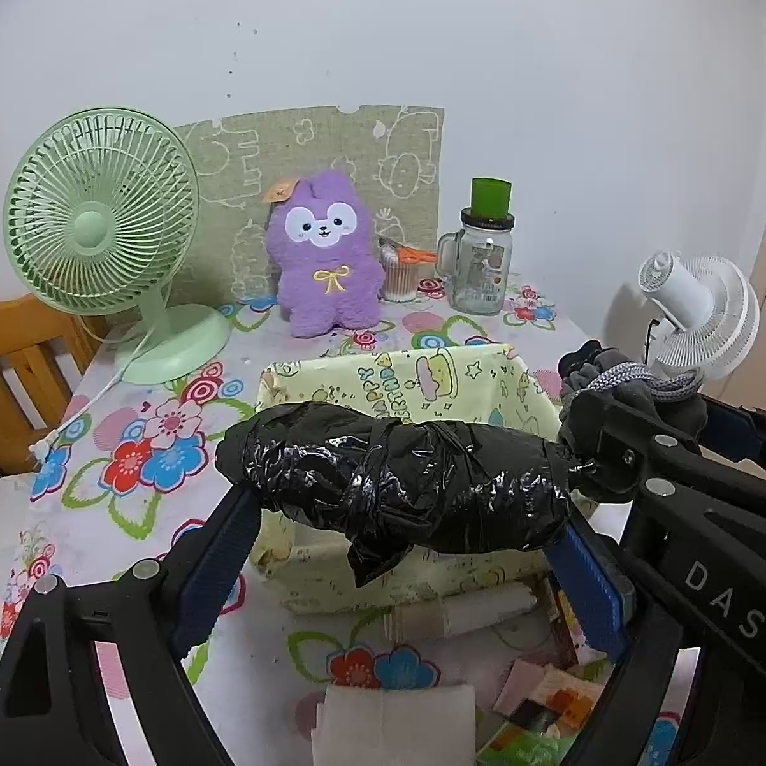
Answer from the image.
Checking: how far is the purple plush toy from my camera right now (centimetres)? Tell me briefly.

45.1 centimetres from the camera.

Checking: how far is the green desk fan from my camera right now (centimetres)? Tell me briefly.

25.9 centimetres from the camera.

Checking: how far is the green lid from my camera right now (centimetres)? Tell me briefly.

44.3 centimetres from the camera.

Checking: how far is the pale yellow cartoon-print fabric bin from my camera right now (centimetres)? Tell me briefly.

30.4 centimetres from the camera.

Width of the purple plush toy please. Answer in centimetres. Tell me briefly.

Around 13.7 centimetres, I'd say.

Give me the direct distance from the purple plush toy at (328,257) to the green lid at (491,198). Answer in centimetres. Tell me briefly.

About 21.7 centimetres.

